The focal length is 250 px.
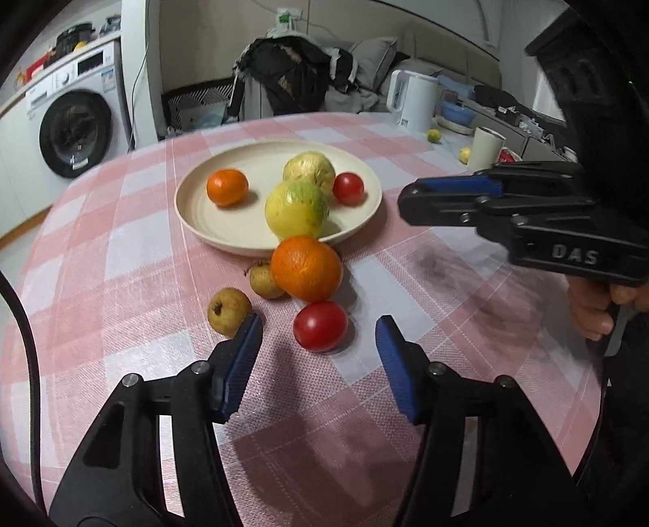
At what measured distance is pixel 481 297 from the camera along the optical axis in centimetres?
22.0

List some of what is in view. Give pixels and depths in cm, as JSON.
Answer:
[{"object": "tomato", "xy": [320, 325], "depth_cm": 16.0}, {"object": "table", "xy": [121, 251], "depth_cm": 23.3}]

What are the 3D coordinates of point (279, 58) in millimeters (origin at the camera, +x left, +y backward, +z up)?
(219, -1067, 1103)

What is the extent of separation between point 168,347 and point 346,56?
1.888 meters

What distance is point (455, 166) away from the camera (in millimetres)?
473

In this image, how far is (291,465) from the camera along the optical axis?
4.58 inches

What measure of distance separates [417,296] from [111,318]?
0.973 ft

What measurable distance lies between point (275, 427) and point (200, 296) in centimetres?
13.1

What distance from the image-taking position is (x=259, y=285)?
0.629 ft

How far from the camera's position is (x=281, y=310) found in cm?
20.3

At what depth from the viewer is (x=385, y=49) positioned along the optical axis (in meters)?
1.417

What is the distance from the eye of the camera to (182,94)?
1.527m

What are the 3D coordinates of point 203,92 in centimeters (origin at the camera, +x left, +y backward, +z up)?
(97.0, -160.6, 136.7)

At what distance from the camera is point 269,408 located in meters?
0.145

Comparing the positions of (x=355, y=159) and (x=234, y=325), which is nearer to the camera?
(x=234, y=325)

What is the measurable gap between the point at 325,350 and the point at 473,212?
5.47 inches

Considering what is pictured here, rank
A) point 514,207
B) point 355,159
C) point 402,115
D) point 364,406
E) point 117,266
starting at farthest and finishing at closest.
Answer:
point 402,115, point 355,159, point 117,266, point 364,406, point 514,207

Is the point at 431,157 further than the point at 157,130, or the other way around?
the point at 157,130
